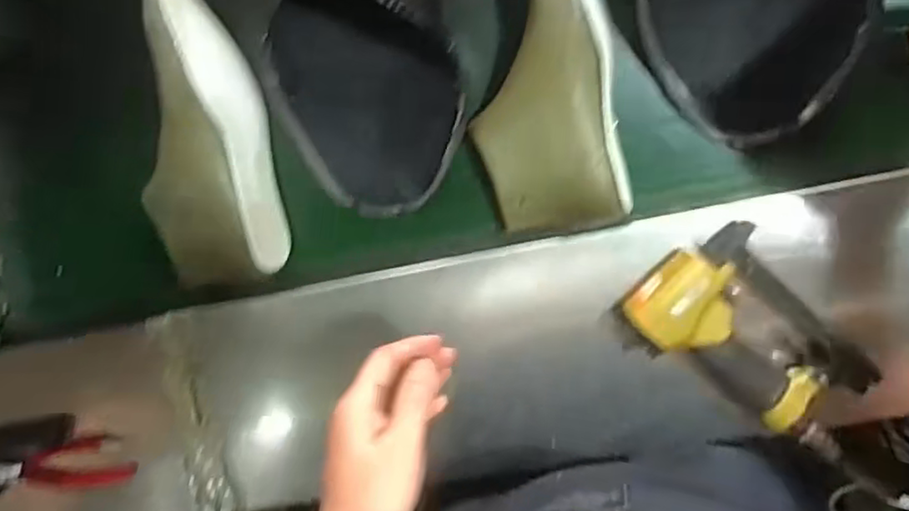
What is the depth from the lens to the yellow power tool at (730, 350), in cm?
58.0
